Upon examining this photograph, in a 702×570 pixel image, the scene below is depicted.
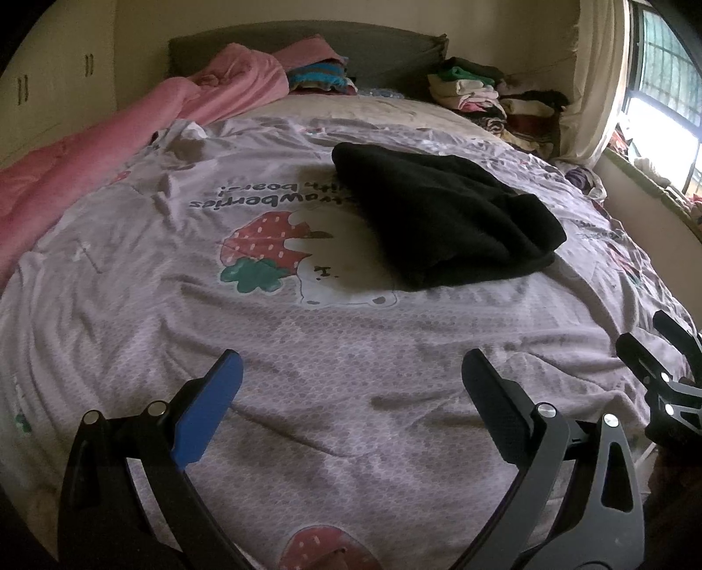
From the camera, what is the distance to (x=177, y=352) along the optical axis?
14.2 centimetres

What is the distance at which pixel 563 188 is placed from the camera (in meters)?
0.518

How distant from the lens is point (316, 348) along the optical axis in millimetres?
160

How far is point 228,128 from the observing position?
562 mm

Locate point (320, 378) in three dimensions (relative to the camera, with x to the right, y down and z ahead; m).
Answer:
(-0.017, 0.056, 0.146)

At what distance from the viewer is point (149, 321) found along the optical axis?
157 mm

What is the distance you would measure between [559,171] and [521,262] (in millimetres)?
669

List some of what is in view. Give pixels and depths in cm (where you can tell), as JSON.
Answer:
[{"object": "pink quilt", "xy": [132, 132]}, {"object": "black garment", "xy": [443, 219], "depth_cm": 19.8}]

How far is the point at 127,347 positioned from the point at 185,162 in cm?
41.1

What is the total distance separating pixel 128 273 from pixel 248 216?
142mm

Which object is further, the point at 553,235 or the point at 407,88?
the point at 407,88

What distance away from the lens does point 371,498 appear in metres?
0.103

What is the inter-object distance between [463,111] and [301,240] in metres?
1.712

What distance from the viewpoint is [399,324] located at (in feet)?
0.590

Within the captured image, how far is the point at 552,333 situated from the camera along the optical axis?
0.176 metres

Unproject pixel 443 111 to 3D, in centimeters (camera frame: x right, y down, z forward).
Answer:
(53.4, -96.9, 127.8)

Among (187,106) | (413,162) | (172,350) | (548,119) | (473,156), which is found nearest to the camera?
(172,350)

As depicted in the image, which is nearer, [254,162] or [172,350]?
[172,350]
